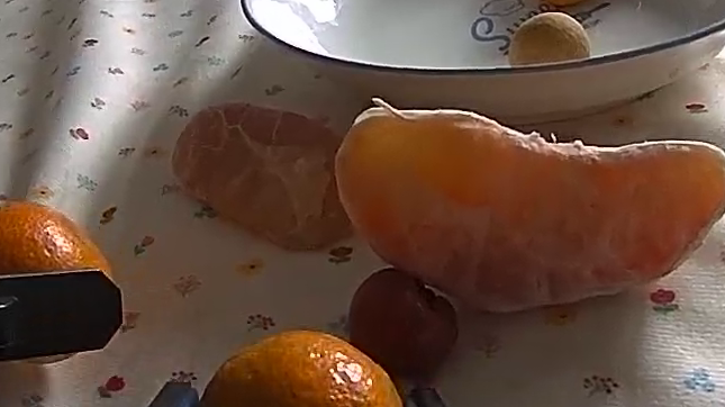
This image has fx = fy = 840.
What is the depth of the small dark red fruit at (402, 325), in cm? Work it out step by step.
True size ≈ 2.6 cm
Opposite edges: (355, 291), (447, 359)
Size in the image = √((447 − 355)² + (359 − 291)²) = 114 px
Distance = focal length × true size ÷ size in the image = 840 × 2.6 ÷ 114 = 19.2 cm
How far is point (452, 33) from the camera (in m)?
0.316
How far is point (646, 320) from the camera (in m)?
0.187
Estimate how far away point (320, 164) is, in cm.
24.0
